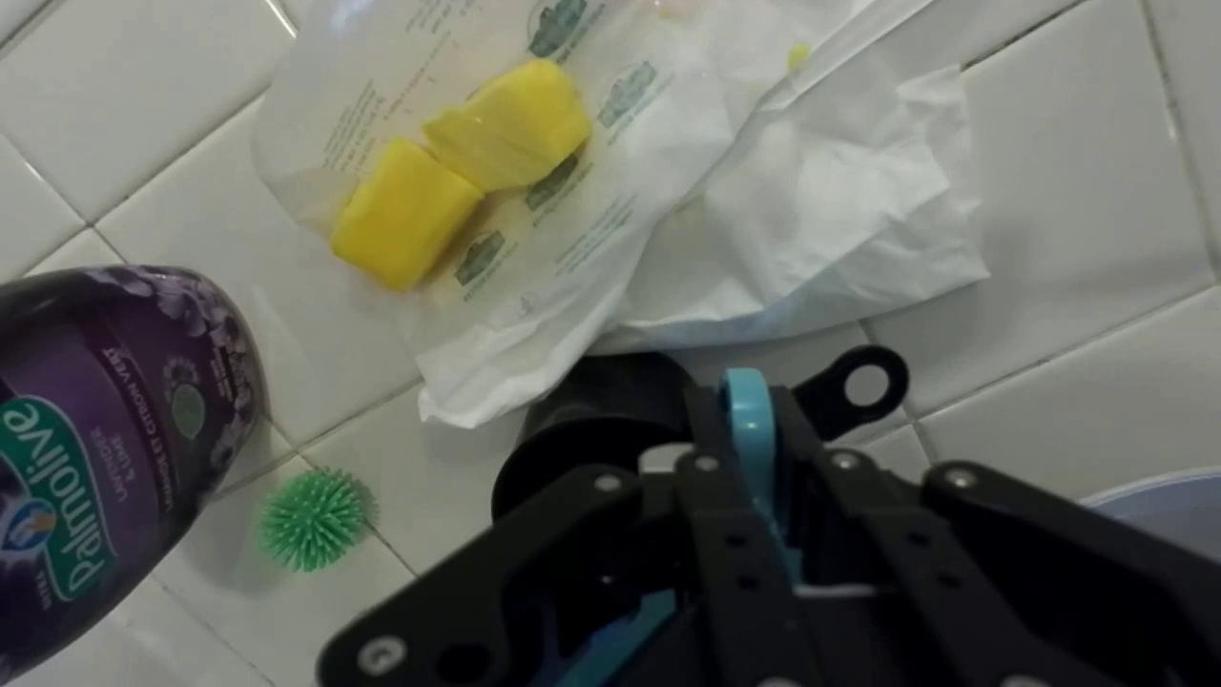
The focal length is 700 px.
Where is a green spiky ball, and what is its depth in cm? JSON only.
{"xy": [314, 519], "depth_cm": 27.7}
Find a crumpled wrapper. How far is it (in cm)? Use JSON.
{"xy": [668, 172], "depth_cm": 21.4}
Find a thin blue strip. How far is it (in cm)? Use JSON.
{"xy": [753, 421], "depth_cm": 15.2}
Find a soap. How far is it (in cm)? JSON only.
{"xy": [87, 477], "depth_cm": 19.4}
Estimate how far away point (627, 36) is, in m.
0.216
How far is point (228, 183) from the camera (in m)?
0.250
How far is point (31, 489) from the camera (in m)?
0.177
